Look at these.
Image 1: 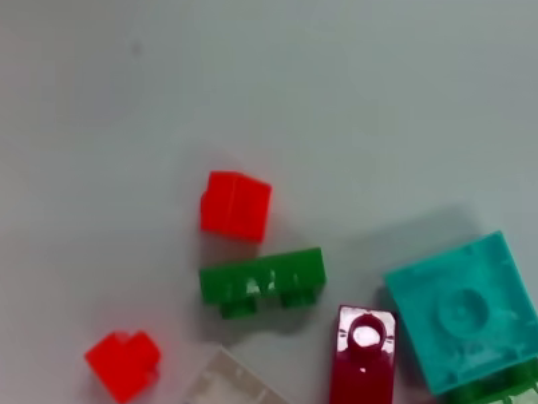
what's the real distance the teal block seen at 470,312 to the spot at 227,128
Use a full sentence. The spot at 227,128 lies at a distance from the teal block seen at 470,312 of about 8.0 centimeters.
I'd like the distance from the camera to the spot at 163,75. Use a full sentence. The spot at 163,75 has a depth from the camera of 22.7 centimeters.
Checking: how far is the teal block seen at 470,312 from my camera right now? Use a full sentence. The teal block seen at 470,312 sits 20.5 centimeters from the camera.
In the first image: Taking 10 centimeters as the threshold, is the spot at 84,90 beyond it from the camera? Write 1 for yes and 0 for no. 1
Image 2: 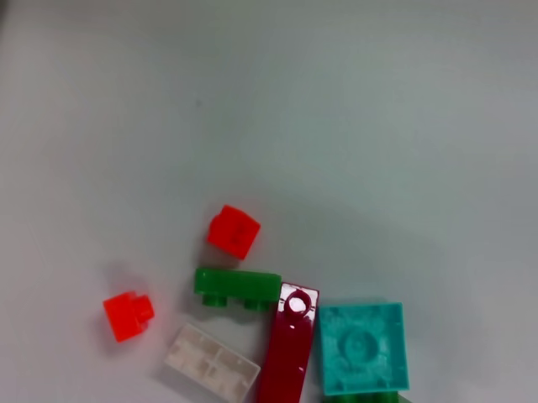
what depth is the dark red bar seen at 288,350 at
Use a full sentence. The distance between the lens and the dark red bar seen at 288,350 is 18.9 centimeters.
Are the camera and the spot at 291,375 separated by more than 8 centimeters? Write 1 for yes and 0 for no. 1
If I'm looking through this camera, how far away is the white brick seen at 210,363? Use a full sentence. From the lens, the white brick seen at 210,363 is about 18.4 centimeters away.
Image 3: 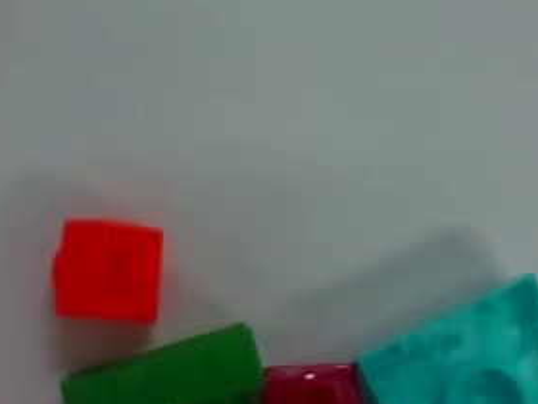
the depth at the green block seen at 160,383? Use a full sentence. From the lens, the green block seen at 160,383 is about 18.4 centimeters away.
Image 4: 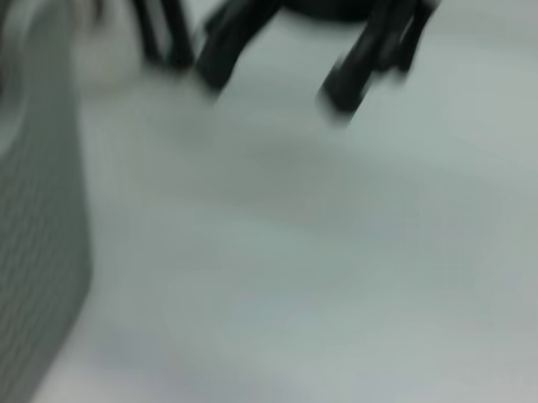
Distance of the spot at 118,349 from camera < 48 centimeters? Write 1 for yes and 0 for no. 1
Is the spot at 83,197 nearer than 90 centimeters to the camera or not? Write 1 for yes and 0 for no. 1
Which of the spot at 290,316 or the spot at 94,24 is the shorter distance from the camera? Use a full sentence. From the camera's viewpoint, the closer of the spot at 290,316 and the spot at 94,24 is the spot at 290,316.
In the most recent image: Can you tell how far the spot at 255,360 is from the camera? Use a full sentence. In camera coordinates, the spot at 255,360 has a depth of 37.9 centimeters.
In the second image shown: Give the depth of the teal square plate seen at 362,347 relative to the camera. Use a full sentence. From the lens, the teal square plate seen at 362,347 is about 19.2 centimeters away.
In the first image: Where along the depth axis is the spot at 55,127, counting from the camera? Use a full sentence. The distance from the camera to the spot at 55,127 is 22.7 centimeters.
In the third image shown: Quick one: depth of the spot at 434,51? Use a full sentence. From the lens, the spot at 434,51 is about 20.6 centimeters away.
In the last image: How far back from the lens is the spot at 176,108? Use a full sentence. Along the camera's viewing axis, the spot at 176,108 is 53.5 centimeters out.
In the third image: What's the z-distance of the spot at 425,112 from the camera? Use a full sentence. Seen from the camera, the spot at 425,112 lies at a depth of 20.5 centimeters.
